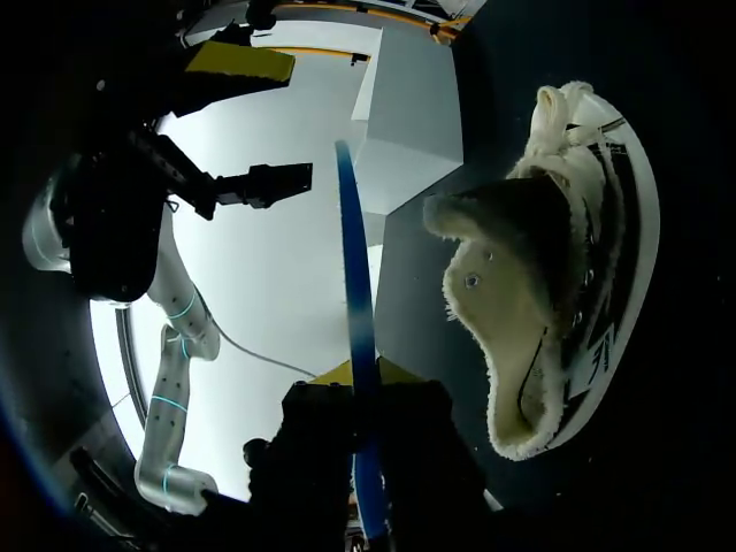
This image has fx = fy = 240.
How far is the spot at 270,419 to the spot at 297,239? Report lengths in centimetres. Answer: Around 126 cm, point to point.
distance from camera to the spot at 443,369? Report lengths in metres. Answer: 0.30 m from the camera.
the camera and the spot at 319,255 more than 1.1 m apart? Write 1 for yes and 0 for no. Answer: 1
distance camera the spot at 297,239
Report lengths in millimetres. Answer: The camera is 1446 mm from the spot at 297,239.
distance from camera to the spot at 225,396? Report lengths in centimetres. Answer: Roughly 129 cm.
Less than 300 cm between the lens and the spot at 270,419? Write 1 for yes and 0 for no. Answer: 1
